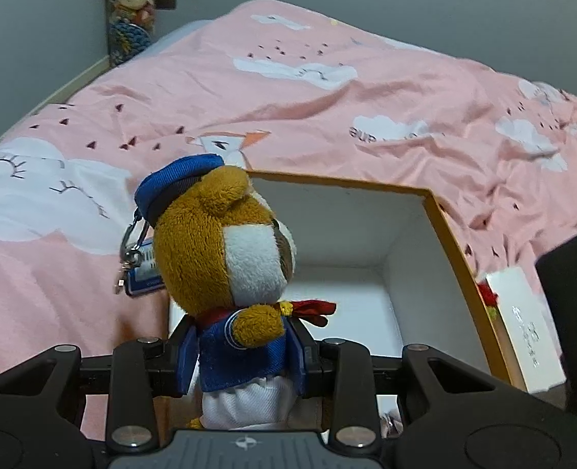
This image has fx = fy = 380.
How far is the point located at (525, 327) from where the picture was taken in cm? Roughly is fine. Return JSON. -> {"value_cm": 33}
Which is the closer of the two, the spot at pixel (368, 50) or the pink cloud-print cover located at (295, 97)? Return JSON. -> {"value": "pink cloud-print cover located at (295, 97)"}
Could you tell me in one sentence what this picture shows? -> A black gripper holds a brown and white plush toy in a blue cap and outfit in front of an open box on a bed-like surface with a pink patterned cover.
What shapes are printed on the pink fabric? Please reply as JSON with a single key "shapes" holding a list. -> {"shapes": ["clouds", "eyes with lashes"]}
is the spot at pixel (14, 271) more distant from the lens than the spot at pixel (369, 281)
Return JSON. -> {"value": false}
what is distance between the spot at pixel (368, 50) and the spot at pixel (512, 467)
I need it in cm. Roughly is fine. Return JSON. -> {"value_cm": 82}
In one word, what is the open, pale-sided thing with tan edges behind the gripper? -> Box
